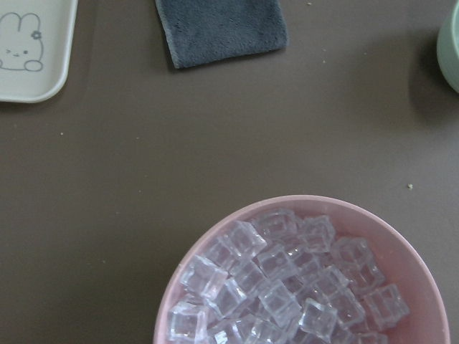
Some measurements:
The ice @ column 203, row 279 width? About 29mm.
Please report the distance between the lens and the ice @ column 203, row 279. Somewhere near 233mm.
